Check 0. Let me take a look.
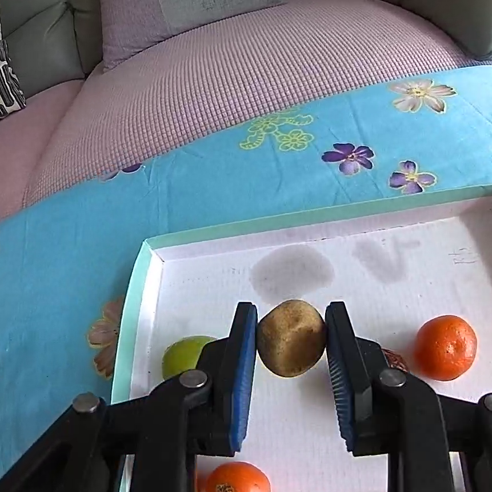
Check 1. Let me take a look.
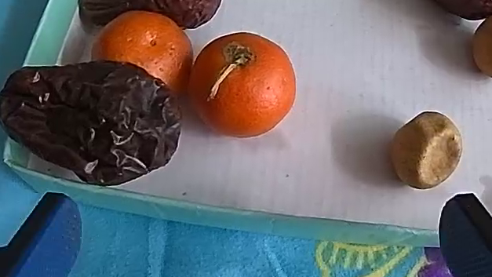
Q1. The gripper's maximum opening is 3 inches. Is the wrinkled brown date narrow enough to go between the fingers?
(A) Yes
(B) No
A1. A

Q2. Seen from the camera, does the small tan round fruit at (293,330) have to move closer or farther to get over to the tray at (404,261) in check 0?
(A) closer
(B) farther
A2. B

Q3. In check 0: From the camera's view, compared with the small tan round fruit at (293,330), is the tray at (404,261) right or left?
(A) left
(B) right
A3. B

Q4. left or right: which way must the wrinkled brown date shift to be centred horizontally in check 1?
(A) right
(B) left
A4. A

